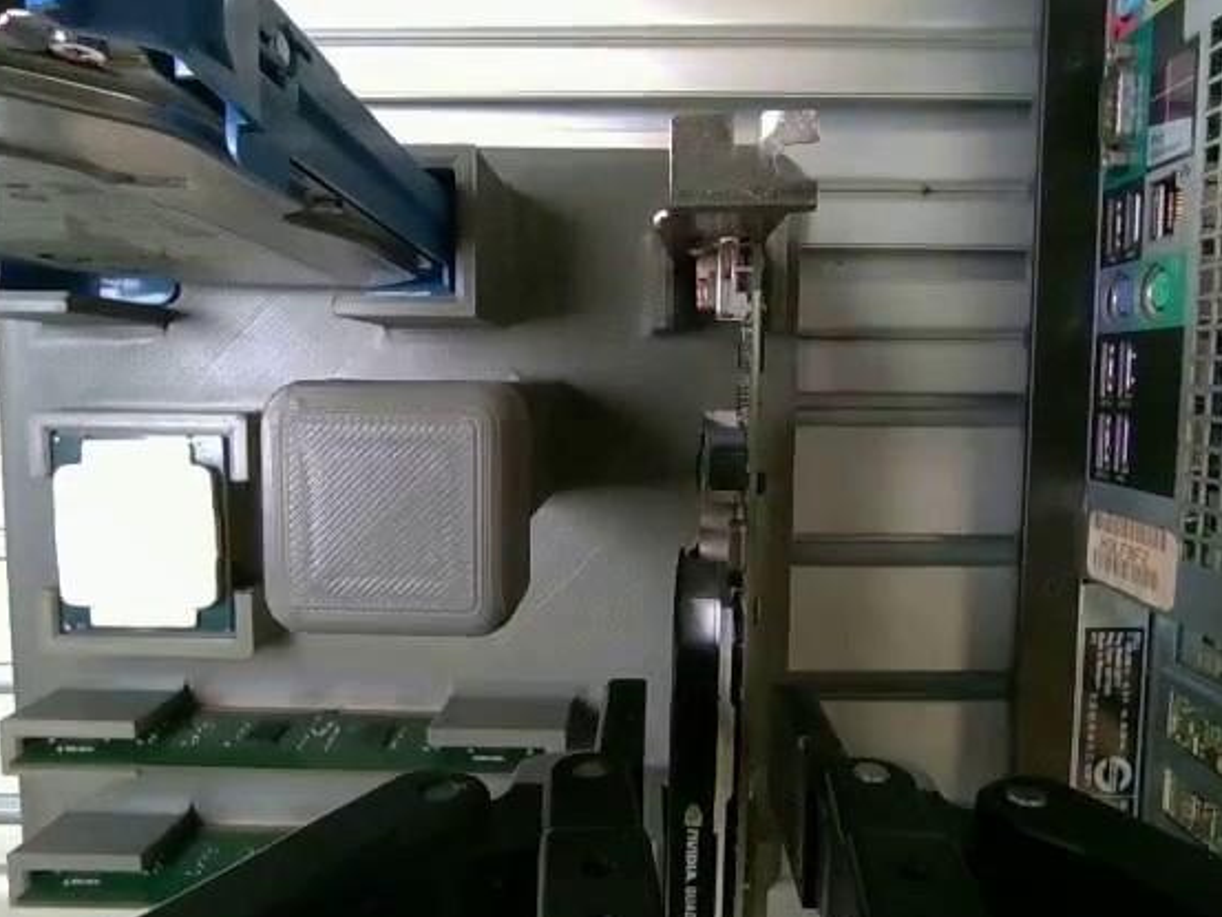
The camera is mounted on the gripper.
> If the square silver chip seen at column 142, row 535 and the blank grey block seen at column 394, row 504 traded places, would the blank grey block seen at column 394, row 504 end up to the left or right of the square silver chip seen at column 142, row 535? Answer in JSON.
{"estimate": "left"}
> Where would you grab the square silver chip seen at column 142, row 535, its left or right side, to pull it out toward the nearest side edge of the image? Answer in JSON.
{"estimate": "left"}
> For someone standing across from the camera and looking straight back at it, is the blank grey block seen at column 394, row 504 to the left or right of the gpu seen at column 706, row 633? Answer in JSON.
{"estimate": "right"}
